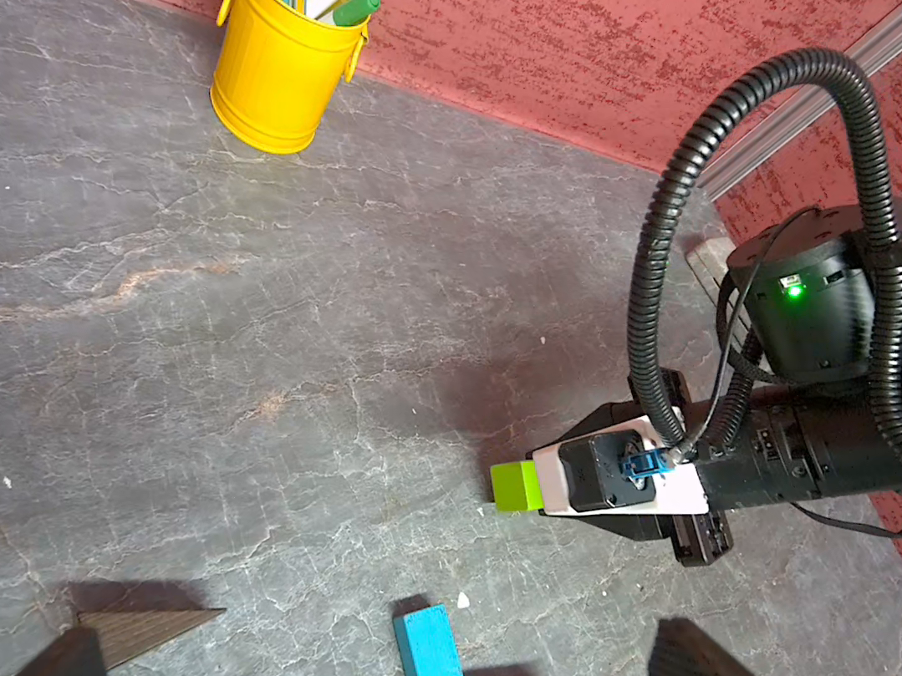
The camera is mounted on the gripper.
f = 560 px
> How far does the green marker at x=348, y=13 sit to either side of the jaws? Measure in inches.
left by 0.9 inches
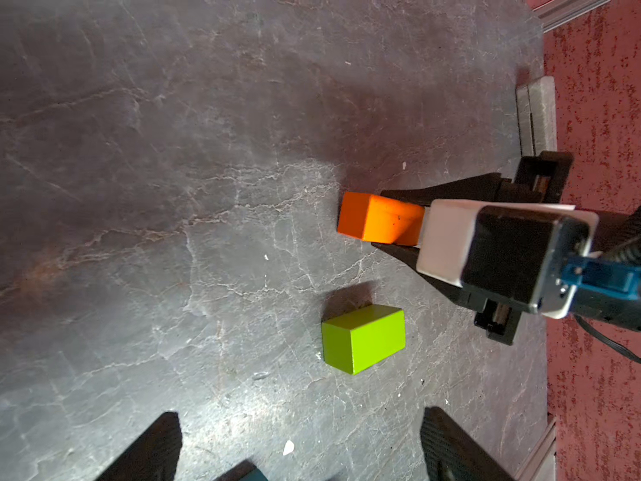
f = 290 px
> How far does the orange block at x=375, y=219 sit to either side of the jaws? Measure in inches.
right by 2.0 inches
